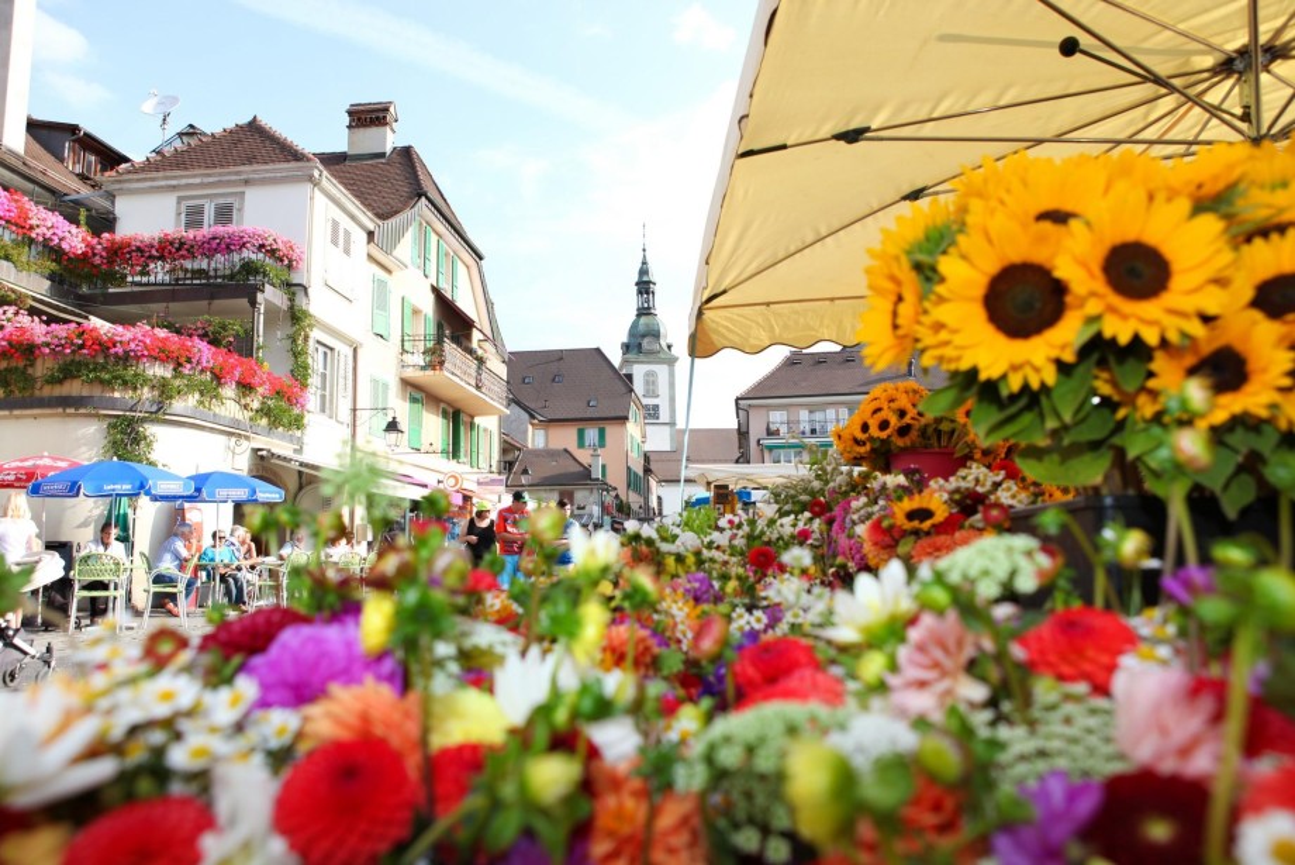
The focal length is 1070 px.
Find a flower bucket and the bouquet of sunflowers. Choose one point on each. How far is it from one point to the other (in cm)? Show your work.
Flower bucket: pixel (928, 461), depth ≈ 330.3 cm
Bouquet of sunflowers: pixel (897, 427), depth ≈ 341.6 cm
Offset in the image plane ≈ 12.6 cm
Depth offset = 341.6 − 330.3 = 11.3 cm
Total distance = √(offset in the image plane² + depth offset²) = √(12.6² + 11.3²) = 16.9 cm
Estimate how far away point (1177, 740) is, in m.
1.29
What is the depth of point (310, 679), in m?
1.51
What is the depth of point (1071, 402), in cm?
179.5
